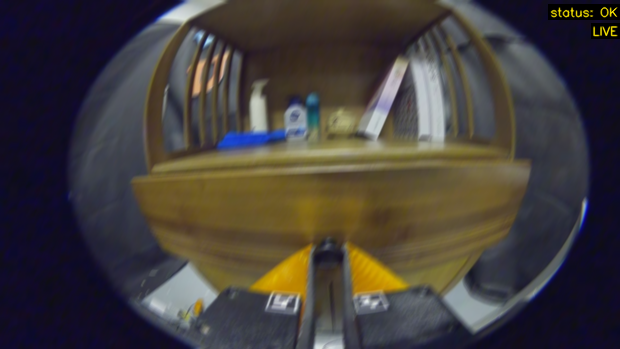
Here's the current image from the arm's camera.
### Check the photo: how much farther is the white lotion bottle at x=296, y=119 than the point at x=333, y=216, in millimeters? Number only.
308

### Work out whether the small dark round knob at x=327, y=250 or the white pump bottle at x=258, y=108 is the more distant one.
white pump bottle

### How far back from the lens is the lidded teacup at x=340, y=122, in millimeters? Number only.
404

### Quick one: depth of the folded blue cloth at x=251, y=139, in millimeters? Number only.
368

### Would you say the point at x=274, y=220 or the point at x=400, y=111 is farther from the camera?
point at x=400, y=111

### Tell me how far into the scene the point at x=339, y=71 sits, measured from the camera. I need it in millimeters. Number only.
428

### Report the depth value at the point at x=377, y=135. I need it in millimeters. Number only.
331

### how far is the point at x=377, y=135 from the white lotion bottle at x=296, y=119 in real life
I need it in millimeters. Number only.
222

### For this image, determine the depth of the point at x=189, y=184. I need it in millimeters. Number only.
147

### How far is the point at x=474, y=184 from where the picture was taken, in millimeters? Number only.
118

